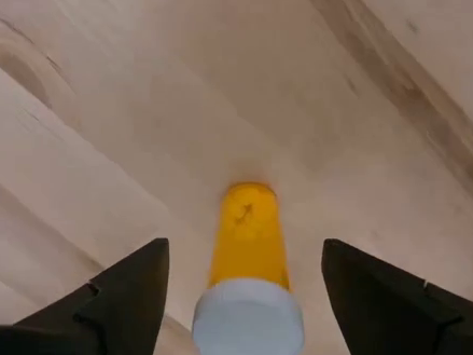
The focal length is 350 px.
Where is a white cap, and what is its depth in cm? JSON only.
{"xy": [247, 317], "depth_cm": 7.0}
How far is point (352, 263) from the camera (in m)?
0.09
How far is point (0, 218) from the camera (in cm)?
15.1
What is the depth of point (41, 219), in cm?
14.8
